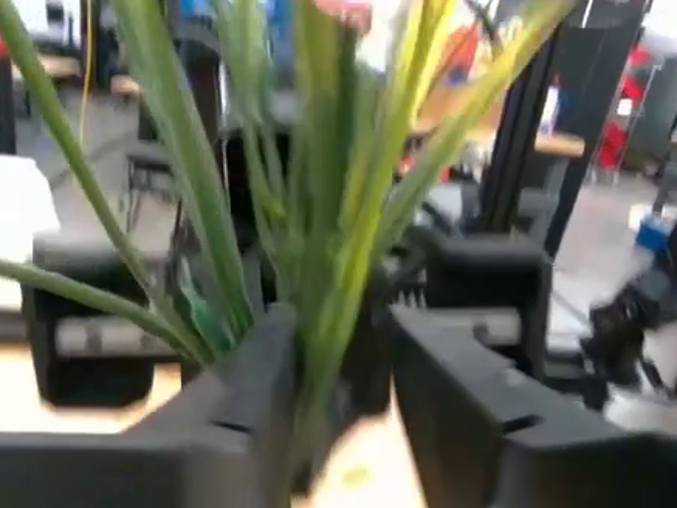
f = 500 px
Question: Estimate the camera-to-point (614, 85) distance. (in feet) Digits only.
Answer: 10.0

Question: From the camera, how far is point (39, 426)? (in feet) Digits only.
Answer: 1.6

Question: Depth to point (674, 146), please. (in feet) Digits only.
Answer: 16.4

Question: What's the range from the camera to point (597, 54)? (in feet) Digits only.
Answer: 9.9

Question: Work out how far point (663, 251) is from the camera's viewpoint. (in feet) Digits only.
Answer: 2.4

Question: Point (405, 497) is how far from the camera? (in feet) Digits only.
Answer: 1.6

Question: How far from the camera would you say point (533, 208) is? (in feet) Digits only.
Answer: 9.1

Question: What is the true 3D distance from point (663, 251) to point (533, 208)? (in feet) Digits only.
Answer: 7.0

